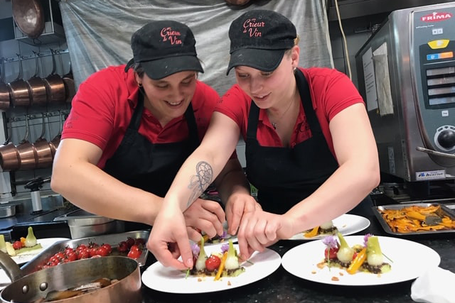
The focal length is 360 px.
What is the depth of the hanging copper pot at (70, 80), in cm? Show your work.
Endpoints: (70, 61), (73, 96)
Actual span: about 31.3 cm
Span in the image = sqrt((73 - 70)^2 + (96 - 61)^2) = 35 px
Depth = focal length * actual span / span in the image = 360 * 31.3 / 35 = 321.9 cm
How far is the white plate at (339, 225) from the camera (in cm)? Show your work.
Endpoints: (288, 239), (370, 223)
Actual span: about 30.2 cm
Span in the image = sqrt((370 - 288)^2 + (239 - 223)^2) = 84 px
Depth = focal length * actual span / span in the image = 360 * 30.2 / 84 = 129.4 cm
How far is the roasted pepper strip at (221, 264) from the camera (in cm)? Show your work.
Endpoints: (226, 251), (217, 280)
Actual span: about 8.3 cm
Span in the image = sqrt((226 - 217)^2 + (280 - 251)^2) = 30 px
Depth = focal length * actual span / span in the image = 360 * 8.3 / 30 = 99.6 cm
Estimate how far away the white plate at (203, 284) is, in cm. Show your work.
Endpoints: (141, 278), (281, 258)
Actual span: about 37.3 cm
Span in the image = sqrt((281 - 141)^2 + (278 - 258)^2) = 141 px
Depth = focal length * actual span / span in the image = 360 * 37.3 / 141 = 95.2 cm
